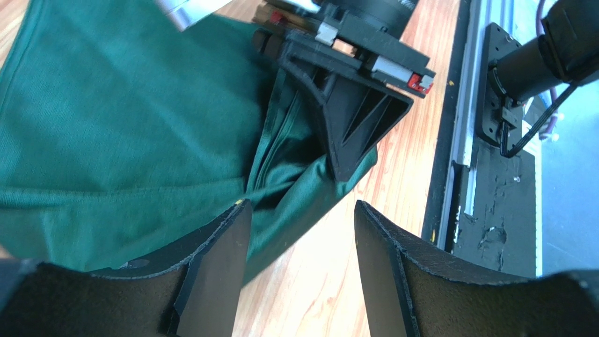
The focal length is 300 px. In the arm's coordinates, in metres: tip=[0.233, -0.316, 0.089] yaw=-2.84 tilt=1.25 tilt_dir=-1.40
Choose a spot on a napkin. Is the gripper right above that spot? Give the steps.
Napkin: pixel (127, 126)
Where the gripper would land: (262, 231)
Offset right in the picture: about -0.097 m
Offset up in the picture: about 0.064 m
Picture right, in the arm's axes = (cos(yaw), sin(yaw)) = (cos(-2.84), sin(-2.84)) = (-0.955, -0.297)
Picture up, in the arm's axes = (-sin(yaw), cos(yaw)) = (0.297, -0.955)
Move = offset right * picture right + offset up * picture up = -0.097 * (-0.955, -0.297) + 0.064 * (0.297, -0.955) = (0.112, -0.032) m
New position = tip + move = (0.233, -0.316) + (0.112, -0.032) = (0.345, -0.348) m
Length of the move = sqrt(0.112^2 + (-0.032)^2) = 0.116 m
Lined up (within 0.02 m)? 0.116 >= 0.02, so no
